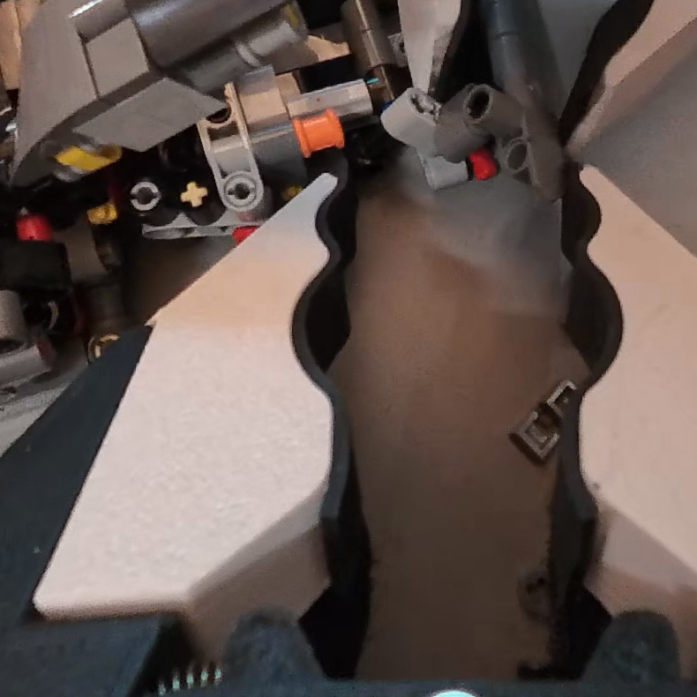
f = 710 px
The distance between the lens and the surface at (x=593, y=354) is 9.9 centimetres.
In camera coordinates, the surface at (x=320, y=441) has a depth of 8.0 centimetres.
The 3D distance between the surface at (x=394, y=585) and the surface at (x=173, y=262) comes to 7.8 centimetres.
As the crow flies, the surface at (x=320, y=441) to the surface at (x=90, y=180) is 6.8 centimetres.
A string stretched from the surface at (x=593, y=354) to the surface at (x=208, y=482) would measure 5.5 centimetres.
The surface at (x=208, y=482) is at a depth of 7.8 centimetres.
